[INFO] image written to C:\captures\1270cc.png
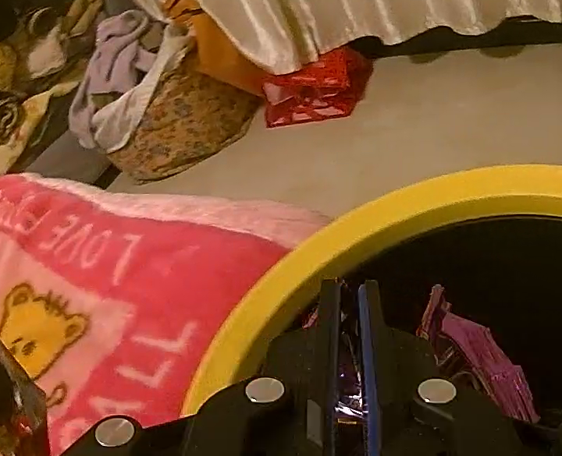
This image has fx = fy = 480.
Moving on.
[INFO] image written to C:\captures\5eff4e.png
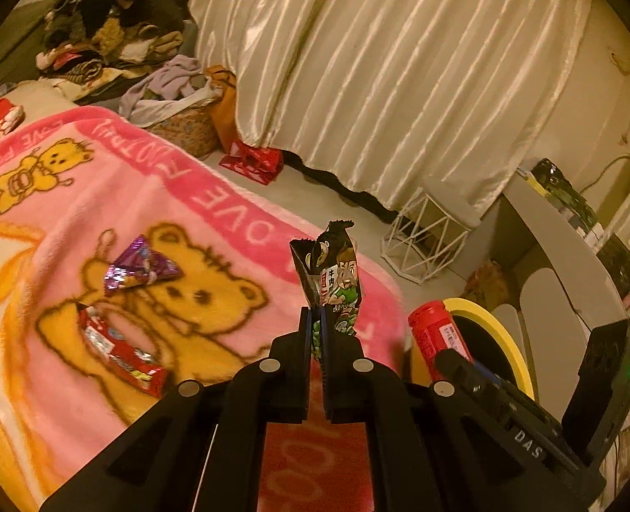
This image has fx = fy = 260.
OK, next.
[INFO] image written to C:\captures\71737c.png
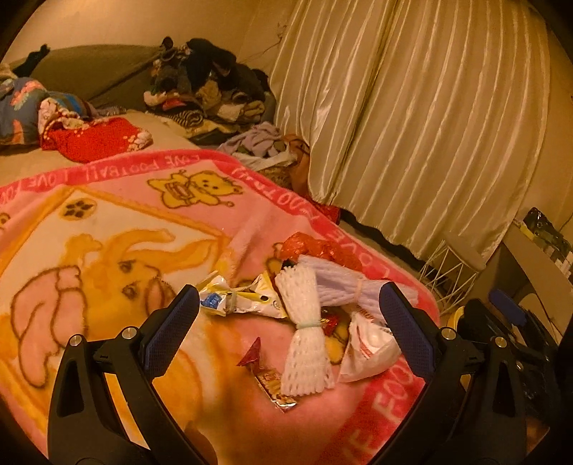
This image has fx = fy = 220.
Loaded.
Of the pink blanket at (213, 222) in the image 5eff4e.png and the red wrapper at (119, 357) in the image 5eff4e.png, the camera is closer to the red wrapper.
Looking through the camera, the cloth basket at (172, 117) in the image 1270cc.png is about 4.8 ft away.
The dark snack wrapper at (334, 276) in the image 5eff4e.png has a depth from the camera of 0.4 ft.
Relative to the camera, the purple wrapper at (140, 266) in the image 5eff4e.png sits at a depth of 0.6 ft.
